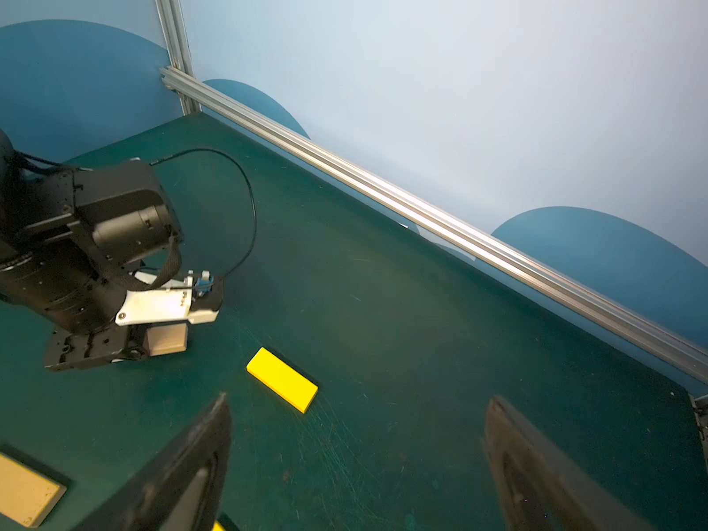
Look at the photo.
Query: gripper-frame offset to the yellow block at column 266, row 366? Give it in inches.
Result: 4.6 inches left / 8.3 inches down / 9.0 inches forward
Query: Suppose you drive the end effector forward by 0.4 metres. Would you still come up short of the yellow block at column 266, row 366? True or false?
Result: false
